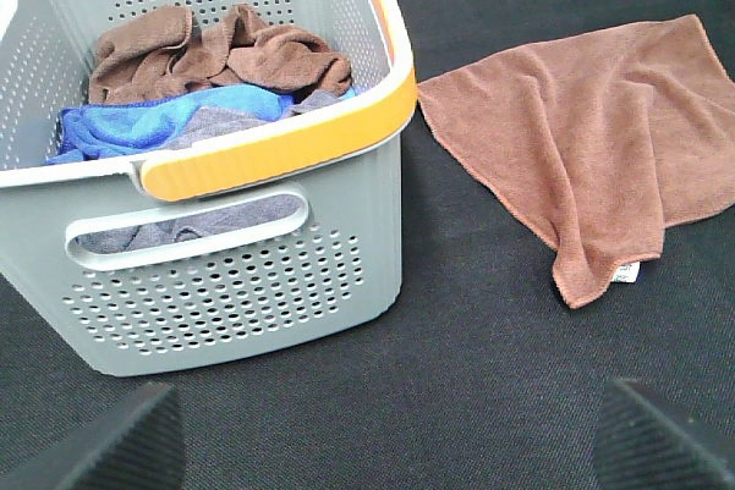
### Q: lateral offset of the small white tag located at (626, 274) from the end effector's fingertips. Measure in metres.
right: 0.177 m

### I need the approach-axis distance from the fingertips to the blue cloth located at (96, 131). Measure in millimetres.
roughly 380 mm

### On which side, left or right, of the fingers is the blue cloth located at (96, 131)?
left

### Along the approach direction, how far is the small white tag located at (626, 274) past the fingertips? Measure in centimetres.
roughly 30.6 cm

